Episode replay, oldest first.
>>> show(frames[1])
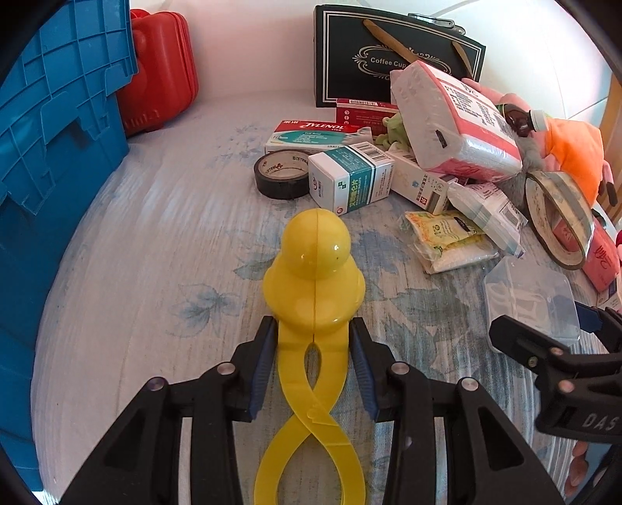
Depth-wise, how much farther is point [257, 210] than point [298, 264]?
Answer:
0.078 meters.
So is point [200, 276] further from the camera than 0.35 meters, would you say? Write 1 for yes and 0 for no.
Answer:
0
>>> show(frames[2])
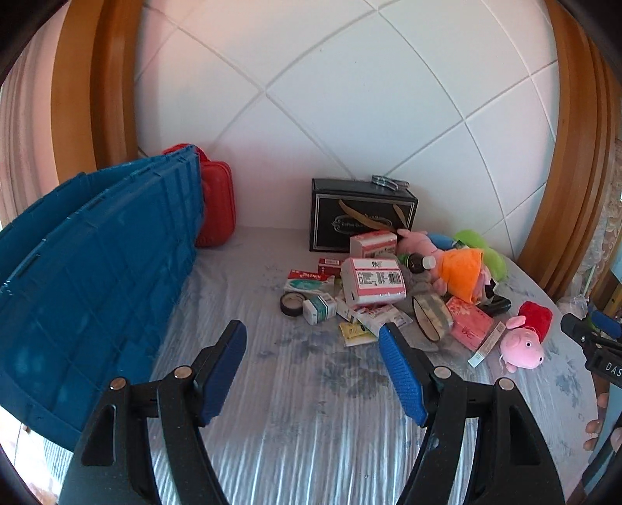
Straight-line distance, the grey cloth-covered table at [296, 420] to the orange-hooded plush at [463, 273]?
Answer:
0.419 meters.
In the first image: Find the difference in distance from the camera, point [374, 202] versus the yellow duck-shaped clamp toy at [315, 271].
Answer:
0.082 meters.
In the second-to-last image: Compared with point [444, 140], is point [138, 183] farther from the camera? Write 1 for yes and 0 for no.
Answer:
1
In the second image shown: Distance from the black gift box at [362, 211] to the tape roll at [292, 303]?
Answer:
0.289 meters.
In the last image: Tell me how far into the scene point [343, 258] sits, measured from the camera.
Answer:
0.637 meters.
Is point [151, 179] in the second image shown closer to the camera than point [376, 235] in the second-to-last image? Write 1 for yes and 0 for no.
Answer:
0
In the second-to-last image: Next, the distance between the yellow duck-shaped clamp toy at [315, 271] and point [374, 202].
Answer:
0.109 meters.
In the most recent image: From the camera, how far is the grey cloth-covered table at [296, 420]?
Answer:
0.294 meters.
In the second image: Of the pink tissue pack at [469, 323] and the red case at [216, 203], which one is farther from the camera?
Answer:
The red case.
